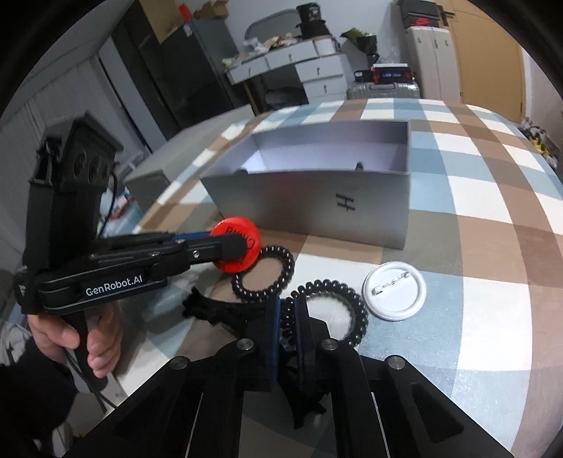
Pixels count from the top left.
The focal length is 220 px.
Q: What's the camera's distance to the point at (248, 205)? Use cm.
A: approx. 19.2 cm
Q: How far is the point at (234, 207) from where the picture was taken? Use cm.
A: approx. 20.5 cm
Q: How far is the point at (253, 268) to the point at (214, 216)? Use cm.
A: approx. 11.6 cm
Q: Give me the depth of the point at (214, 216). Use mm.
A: approx. 261 mm
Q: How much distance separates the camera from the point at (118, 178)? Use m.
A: approx. 1.225 m
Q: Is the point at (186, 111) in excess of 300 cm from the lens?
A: no
